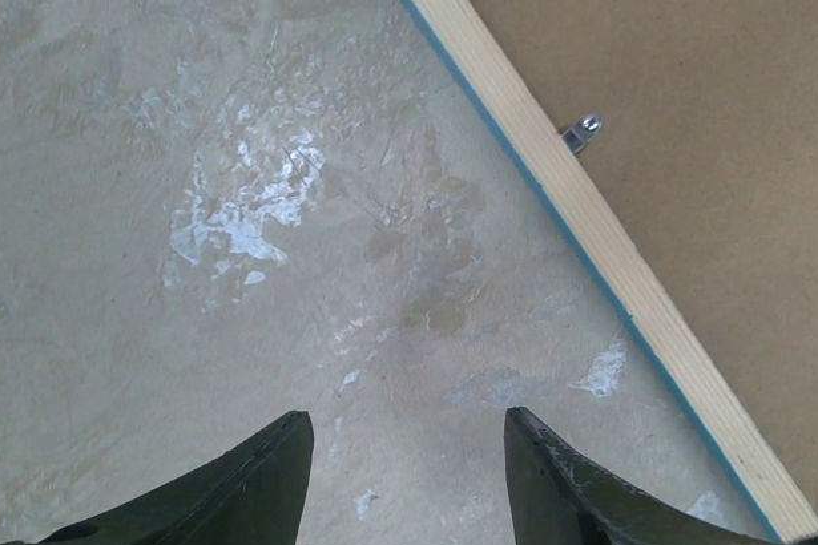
How far is the brown backing board located at (x=788, y=160) laterally from where the fingertips are in cm? No need to be exact. Answer: Right by 13 centimetres.
How far to the left or right of where the gripper is pointing is the small metal clip located at (x=580, y=132) in cm? No need to be exact. Answer: Right by 6 centimetres.
Could you estimate how far the brown backing board located at (x=788, y=160) is from the camera in cm? No need to be exact. Answer: Approximately 20 centimetres.
Still short of the small metal clip located at (x=580, y=132) after the jaws advance 5.9 centimetres straight ahead? (yes/no) Answer: Yes.
